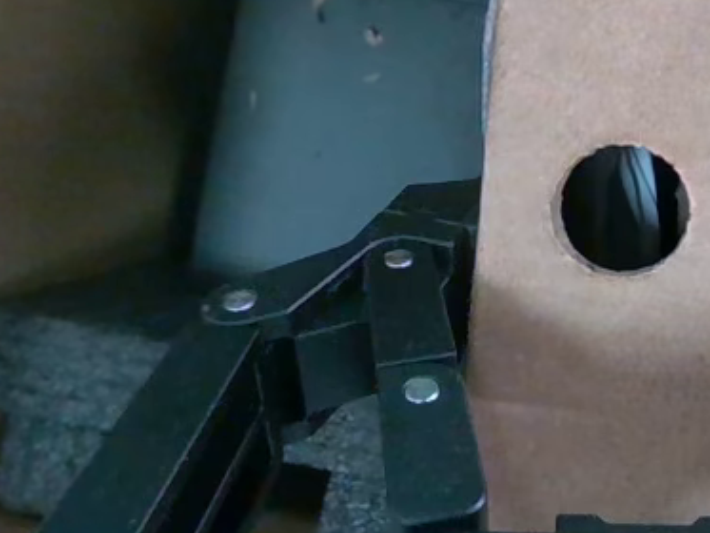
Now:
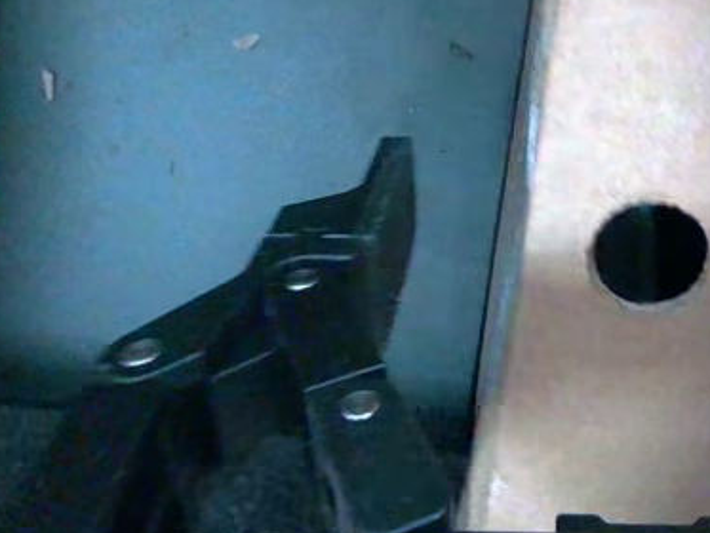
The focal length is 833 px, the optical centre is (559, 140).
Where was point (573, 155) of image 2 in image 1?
[531, 96]
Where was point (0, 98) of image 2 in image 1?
[225, 105]
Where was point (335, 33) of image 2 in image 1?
[426, 74]
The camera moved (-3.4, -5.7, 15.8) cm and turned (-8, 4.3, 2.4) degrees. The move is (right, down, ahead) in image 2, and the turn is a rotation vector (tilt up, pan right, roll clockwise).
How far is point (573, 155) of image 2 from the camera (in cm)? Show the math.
Same point in image 1: (531, 96)
Lens distortion: small
With the camera's turn undone = (531, 96) rotated by (8, -4.3, -2.4) degrees = (463, -20)
Disparity in y = -20 - 155 = -175 px
Pixels from centre = -20 - 140 = -160 px
Depth = (focal length * move down - pixels from centre * move ahead) / disparity = (833 * (-5.7) - (-160) * 15.8) / (-175) = (-4748.1 - (-2528)) / (-175) = -2220.1 / (-175) = 12.7 cm
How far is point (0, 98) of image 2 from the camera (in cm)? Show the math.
Same point in image 1: (225, 105)
Lens distortion: small
With the camera's turn undone = (225, 105) rotated by (8, -4.3, -2.4) degrees = (141, 0)
Disparity in x = 141 - 0 = 141 px
Pixels from centre = 141 - 559 = -418 px
Depth = (focal length * move right - pixels from centre * move ahead) / disparity = (833 * (-3.4) - (-418) * 15.8) / 141 = (-2832.2 - (-6604.4)) / 141 = 3772.2 / 141 = 26.8 cm
